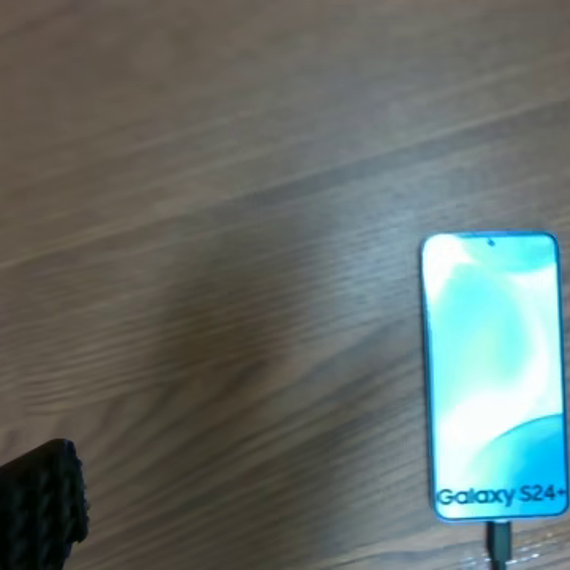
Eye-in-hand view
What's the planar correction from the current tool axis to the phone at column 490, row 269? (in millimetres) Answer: To center the phone at column 490, row 269 on the tool axis, the gripper moves 88 mm to the right and 44 mm down.
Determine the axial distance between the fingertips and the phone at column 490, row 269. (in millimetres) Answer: Along the tool axis, the phone at column 490, row 269 sits beyond the tool tip by 187 mm.
